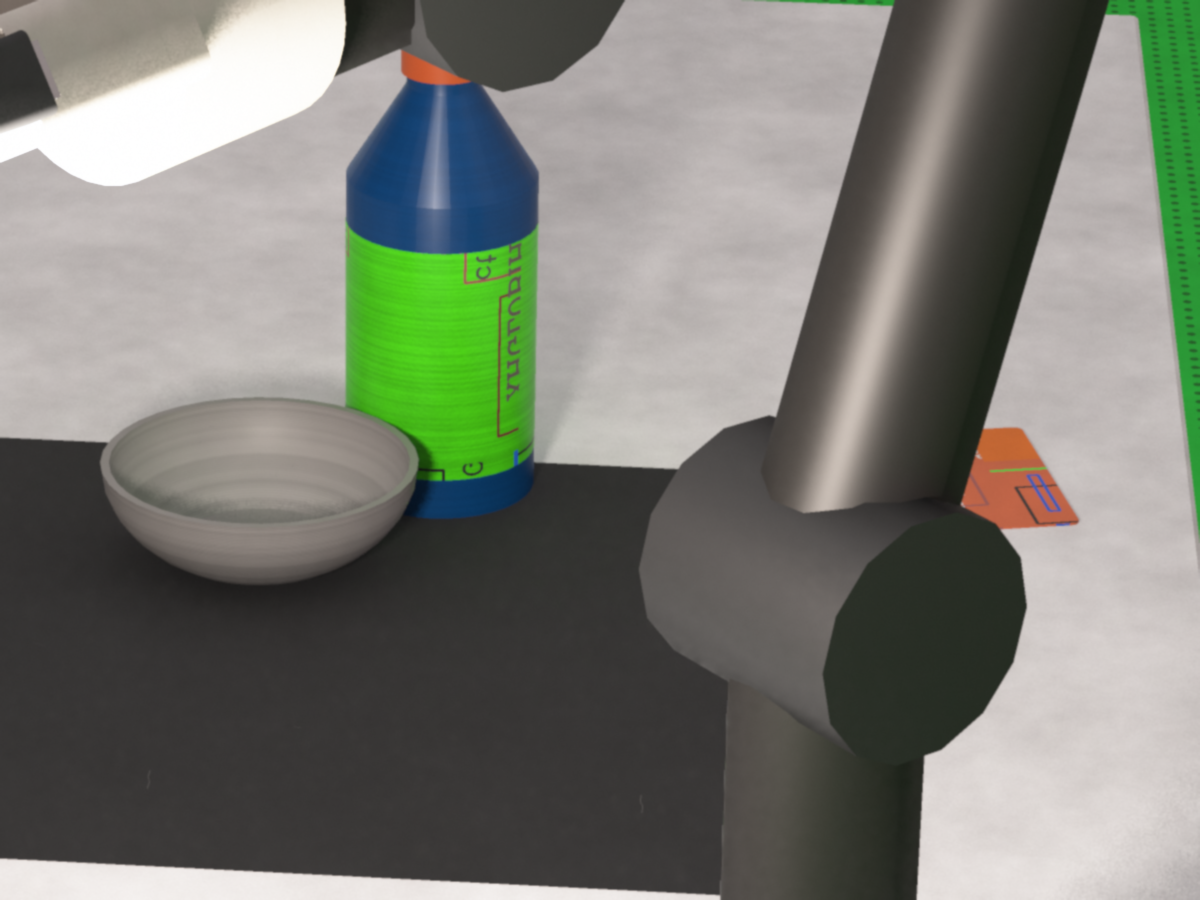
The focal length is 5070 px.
Question: In the actual world, the bottle at (445, 291) is how far from the surface at (508, 114), in centimeters?
Answer: about 43 centimetres

Question: Depth check: which is nearer the camera, the surface at (593, 685) or the surface at (857, 462)?
Answer: the surface at (857, 462)

Question: Judging from the image, how far is the bowl at (259, 486) from the surface at (593, 685), in centimeters?
Answer: about 18 centimetres

Question: How long would a straight line from the surface at (857, 462) to the surface at (530, 276) be, in centimeters?
Answer: about 54 centimetres

Question: Farther one, the bottle at (445, 291) or the surface at (103, 116)?
Answer: the bottle at (445, 291)

